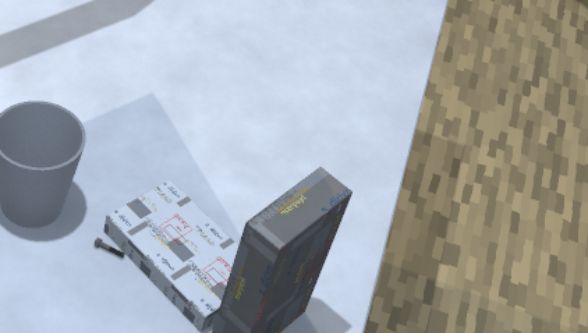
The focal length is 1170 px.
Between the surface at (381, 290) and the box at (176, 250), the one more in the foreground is the box at (176, 250).
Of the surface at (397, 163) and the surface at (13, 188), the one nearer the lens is the surface at (13, 188).
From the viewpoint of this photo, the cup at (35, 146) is 1.07 meters away.
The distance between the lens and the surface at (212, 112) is 1.21 meters.
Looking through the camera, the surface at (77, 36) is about 1.24 meters away.
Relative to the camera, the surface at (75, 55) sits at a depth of 1.22 meters.
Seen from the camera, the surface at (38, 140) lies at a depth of 1.06 meters.
